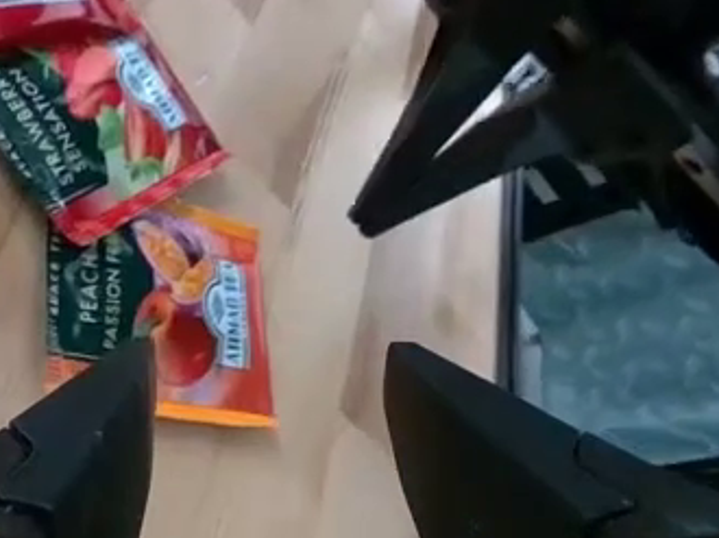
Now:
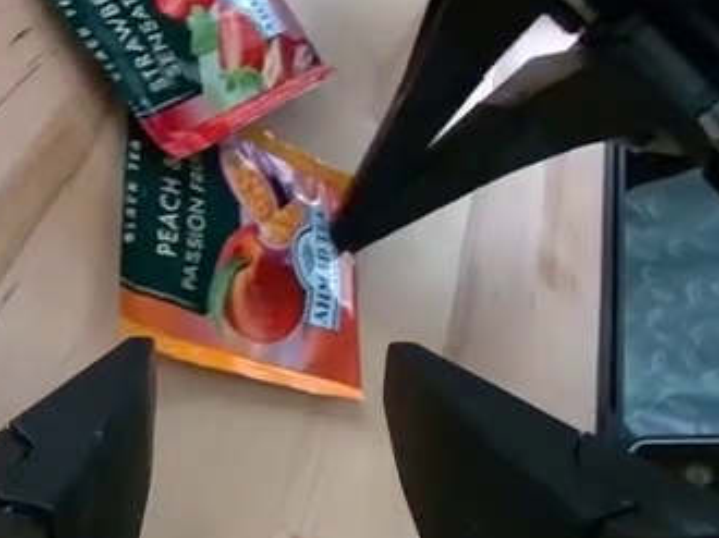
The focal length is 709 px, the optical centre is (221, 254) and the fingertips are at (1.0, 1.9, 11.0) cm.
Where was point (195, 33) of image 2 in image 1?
[102, 130]
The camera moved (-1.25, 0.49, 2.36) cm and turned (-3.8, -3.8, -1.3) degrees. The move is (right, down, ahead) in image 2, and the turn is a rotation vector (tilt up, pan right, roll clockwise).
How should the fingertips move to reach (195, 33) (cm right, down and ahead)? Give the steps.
Match in image 1: (102, 130)
Lens distortion: small
With the camera's turn undone = (102, 130) rotated by (3.8, 3.8, 1.3) degrees = (152, 80)
Disparity in y = 80 - 33 = 47 px
Pixels from centre = 80 - 254 = -174 px
Depth = (focal length * move down - pixels from centre * move ahead) / disparity = (709 * 0.49 - (-174) * 2.36) / 47 = (347.41 - (-410.64)) / 47 = 758.05 / 47 = 16.1 cm
Right of the camera = (x - centre x) * depth / focal length = (195 - 221) * 16.1 / 709 = -0.6 cm
Down from the camera = (y - centre y) * depth / focal length = (33 - 254) * 16.1 / 709 = -5.0 cm
From the fingertips = (right, down, depth) - fingertips = (-0.6, -5.0, 16.1) - (1.0, 1.9, 11.0) = (-1.6, -6.9, 5.1) cm
Would the fingertips close on that exact spot? no
